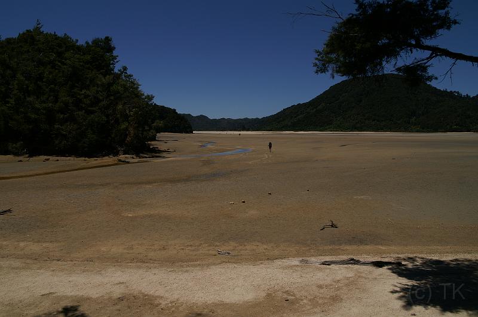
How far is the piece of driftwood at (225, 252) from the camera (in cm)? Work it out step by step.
Endpoints: (216, 251), (233, 255)
Real size ≈ 38.4 cm
Size in the image = √((233 - 216)² + (255 - 251)²) = 17 px
Focal length ≈ 330 px
Distance from the camera = focal length × real size / size in the image = 330 × 38.4 / 17 = 745.4 cm
